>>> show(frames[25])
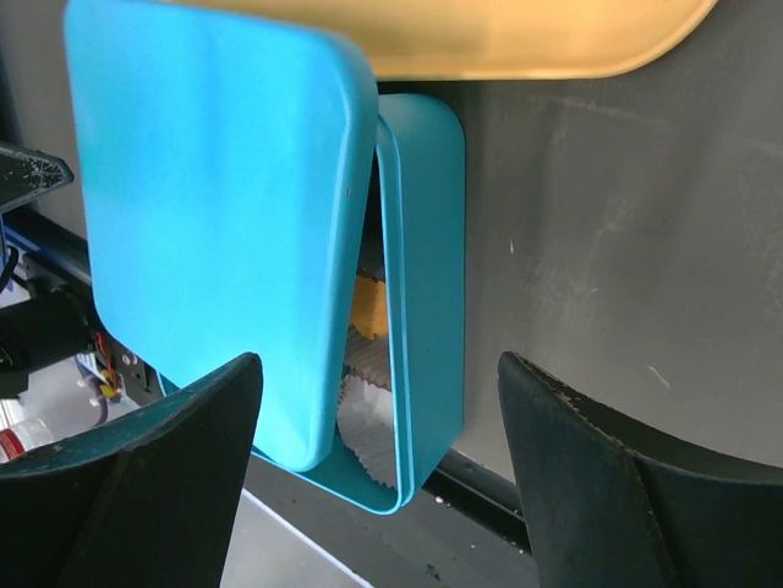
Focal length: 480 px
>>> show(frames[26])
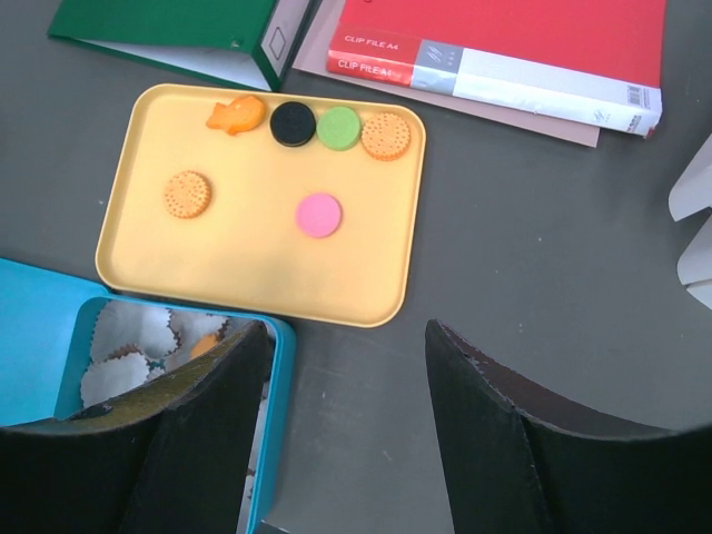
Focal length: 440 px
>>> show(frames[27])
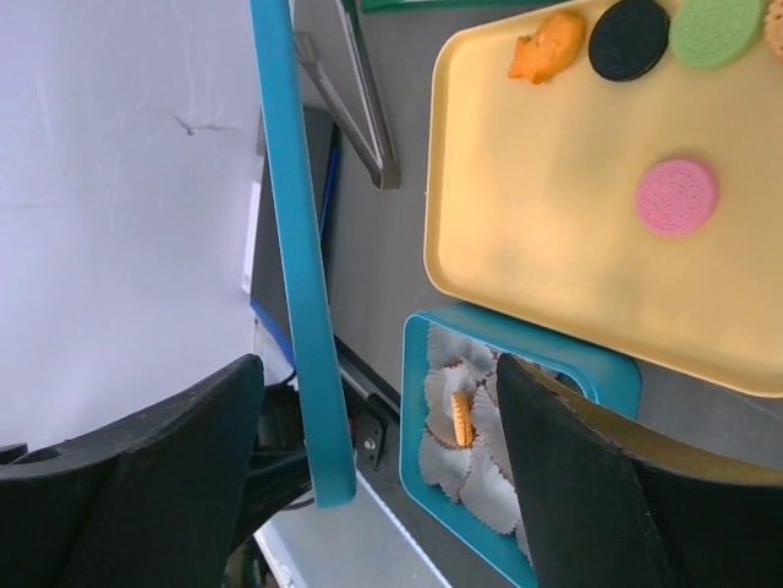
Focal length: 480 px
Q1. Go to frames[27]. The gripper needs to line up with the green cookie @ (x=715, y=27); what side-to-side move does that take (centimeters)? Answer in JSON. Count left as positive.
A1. {"left_cm": -17.6}

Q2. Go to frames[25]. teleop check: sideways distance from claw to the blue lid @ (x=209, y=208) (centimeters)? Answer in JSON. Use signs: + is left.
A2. {"left_cm": 7.1}

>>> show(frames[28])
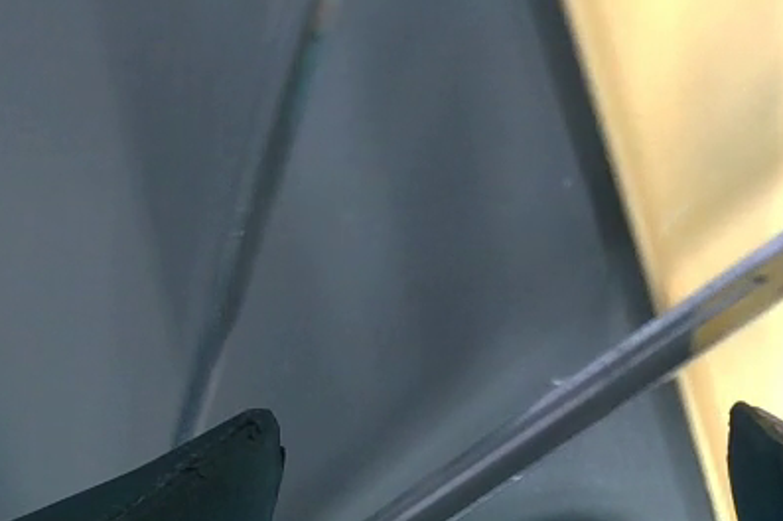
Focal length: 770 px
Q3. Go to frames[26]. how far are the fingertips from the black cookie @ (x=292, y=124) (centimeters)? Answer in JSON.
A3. {"answer_cm": 34.1}

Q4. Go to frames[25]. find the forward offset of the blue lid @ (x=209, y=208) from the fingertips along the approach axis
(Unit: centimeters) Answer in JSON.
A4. {"answer_cm": 7.5}

